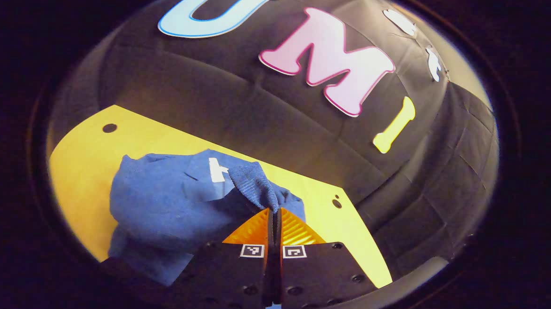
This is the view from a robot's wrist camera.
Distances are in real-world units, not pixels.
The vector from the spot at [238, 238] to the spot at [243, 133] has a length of 35.7 centimeters.
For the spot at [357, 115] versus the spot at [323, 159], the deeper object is the spot at [323, 159].
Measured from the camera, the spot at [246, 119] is 38.5 centimeters away.
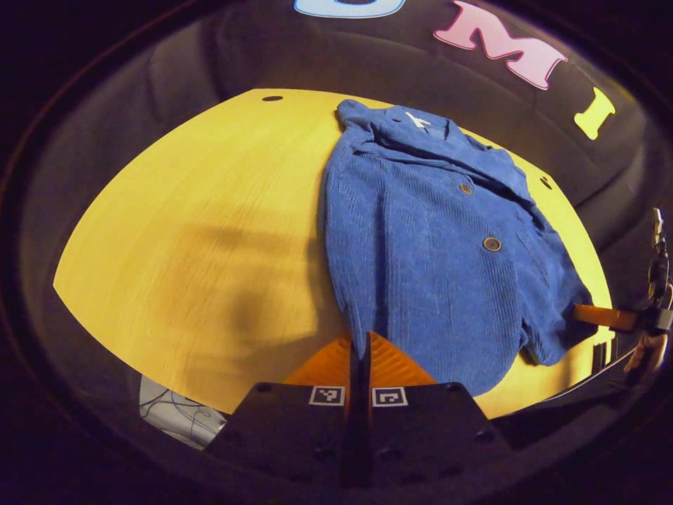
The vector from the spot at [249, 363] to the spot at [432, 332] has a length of 14.5 centimeters.
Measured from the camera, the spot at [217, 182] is 23.9 centimeters away.
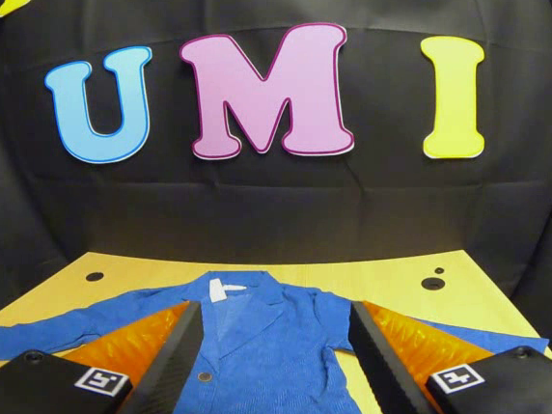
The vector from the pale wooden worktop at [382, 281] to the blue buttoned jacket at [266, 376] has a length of 39.5 centimeters.
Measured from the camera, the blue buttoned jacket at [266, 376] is 36.9 centimeters away.
